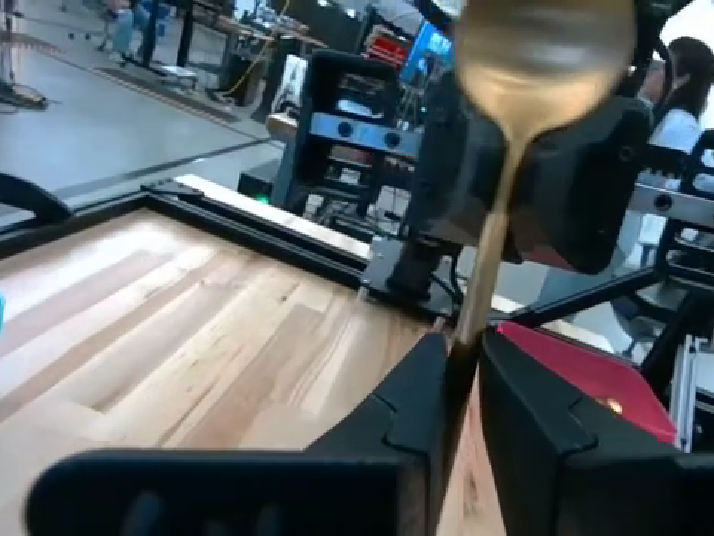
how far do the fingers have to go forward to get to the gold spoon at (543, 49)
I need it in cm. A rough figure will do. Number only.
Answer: 2
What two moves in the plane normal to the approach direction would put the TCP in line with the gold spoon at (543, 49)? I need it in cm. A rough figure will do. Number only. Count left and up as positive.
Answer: -2, +7
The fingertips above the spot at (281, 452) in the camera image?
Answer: yes
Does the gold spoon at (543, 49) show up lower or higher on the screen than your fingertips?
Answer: higher
